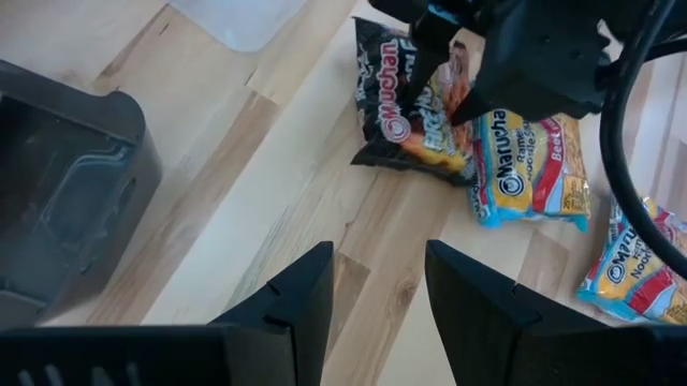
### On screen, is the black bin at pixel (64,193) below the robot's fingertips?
No.

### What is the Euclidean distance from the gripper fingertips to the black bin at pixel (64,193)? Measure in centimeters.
Around 25.1 cm.

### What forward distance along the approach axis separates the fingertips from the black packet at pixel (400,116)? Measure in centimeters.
Around 19.0 cm.

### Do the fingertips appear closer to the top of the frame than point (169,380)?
Yes.

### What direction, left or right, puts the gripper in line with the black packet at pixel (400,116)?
Right.

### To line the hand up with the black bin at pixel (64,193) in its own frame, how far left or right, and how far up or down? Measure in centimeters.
Left by 21.1 cm, down by 2.6 cm.

